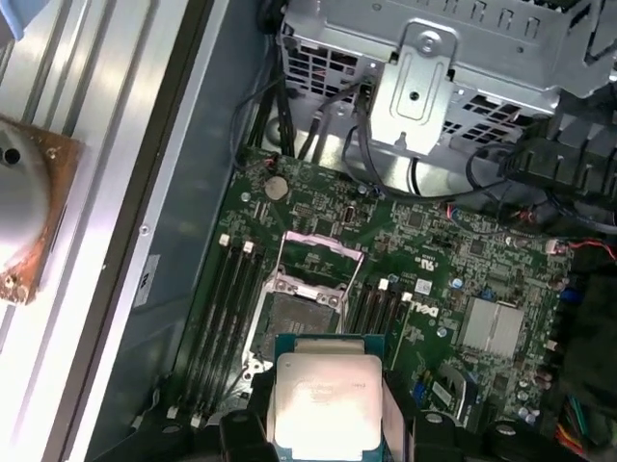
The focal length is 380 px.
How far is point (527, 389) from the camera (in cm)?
32.5
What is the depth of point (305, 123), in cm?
35.1
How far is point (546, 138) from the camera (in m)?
0.258
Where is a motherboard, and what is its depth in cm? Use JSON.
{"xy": [313, 254], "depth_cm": 32.9}
